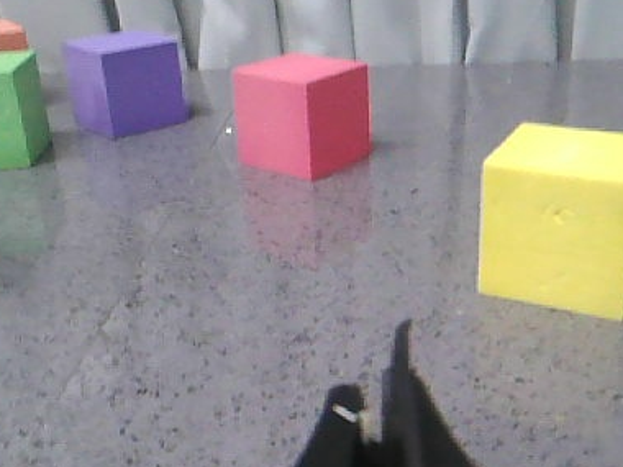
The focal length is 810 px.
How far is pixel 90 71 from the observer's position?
573mm

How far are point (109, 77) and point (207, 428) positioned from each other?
0.351 m

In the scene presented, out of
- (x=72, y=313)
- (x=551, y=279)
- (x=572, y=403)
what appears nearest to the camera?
(x=572, y=403)

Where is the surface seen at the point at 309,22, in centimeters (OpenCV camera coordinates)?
(-0.2, -19.7, 75.2)

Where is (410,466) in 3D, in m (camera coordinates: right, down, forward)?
(0.011, 0.025, 0.088)

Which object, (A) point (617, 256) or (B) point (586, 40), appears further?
(B) point (586, 40)

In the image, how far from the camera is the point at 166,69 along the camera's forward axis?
592 mm

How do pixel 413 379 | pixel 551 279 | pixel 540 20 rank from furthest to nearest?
pixel 540 20 > pixel 551 279 > pixel 413 379

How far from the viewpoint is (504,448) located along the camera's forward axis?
0.841 ft

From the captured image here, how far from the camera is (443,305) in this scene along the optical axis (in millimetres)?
341

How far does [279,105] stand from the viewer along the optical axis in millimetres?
481

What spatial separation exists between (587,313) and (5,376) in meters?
0.229

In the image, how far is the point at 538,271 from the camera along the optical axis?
0.330 metres

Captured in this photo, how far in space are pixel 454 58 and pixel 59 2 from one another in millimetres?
367

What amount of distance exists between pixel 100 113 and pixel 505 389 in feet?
1.301

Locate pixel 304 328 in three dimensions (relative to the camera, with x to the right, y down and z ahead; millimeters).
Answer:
(-3, 39, 332)

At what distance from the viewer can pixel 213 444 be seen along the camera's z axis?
0.269 metres

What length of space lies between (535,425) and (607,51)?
570mm

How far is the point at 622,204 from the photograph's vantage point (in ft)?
0.990

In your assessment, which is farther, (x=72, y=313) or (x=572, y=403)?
(x=72, y=313)

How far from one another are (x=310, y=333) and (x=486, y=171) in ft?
0.319

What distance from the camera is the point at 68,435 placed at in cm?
27.8

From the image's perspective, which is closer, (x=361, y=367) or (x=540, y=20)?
(x=361, y=367)
